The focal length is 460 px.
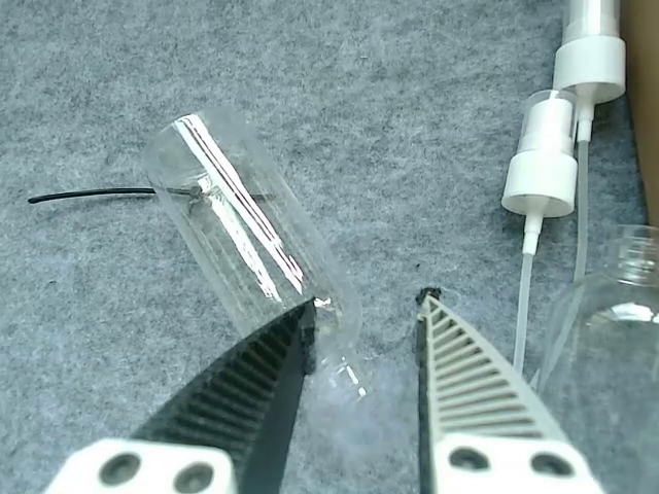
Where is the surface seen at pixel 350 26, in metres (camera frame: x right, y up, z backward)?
(0.009, 0.093, -0.197)

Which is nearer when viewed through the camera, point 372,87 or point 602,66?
point 602,66

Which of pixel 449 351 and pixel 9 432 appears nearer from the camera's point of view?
pixel 449 351

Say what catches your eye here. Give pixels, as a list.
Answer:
- clear bottle (242,237)

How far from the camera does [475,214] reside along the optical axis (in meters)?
0.174

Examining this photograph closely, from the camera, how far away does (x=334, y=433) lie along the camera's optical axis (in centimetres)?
16.9

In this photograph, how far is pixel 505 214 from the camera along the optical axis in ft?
0.565

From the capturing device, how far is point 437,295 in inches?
6.72

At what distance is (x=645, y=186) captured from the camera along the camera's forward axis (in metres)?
0.160

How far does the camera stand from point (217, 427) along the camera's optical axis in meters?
0.088

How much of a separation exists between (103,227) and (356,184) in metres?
0.111

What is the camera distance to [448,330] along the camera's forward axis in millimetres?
117

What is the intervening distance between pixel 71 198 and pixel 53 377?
77 millimetres

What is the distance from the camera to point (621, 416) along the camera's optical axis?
6.05 inches

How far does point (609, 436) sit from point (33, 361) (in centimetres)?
22.2

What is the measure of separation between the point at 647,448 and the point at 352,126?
15.3 centimetres

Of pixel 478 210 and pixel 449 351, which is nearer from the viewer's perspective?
pixel 449 351

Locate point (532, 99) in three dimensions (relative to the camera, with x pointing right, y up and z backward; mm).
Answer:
(74, 54, -170)
